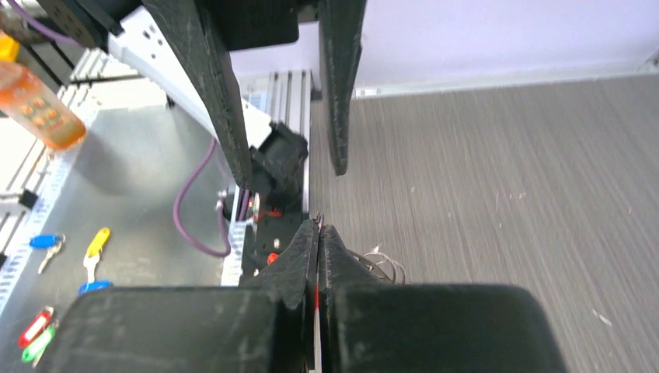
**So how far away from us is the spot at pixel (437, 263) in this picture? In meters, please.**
0.474

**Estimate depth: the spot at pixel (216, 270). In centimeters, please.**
50.0

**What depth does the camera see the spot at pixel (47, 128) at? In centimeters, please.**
60.5

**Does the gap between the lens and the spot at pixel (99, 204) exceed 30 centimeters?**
yep

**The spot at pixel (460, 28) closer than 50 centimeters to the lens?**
nope

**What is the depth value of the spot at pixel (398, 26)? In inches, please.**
24.6

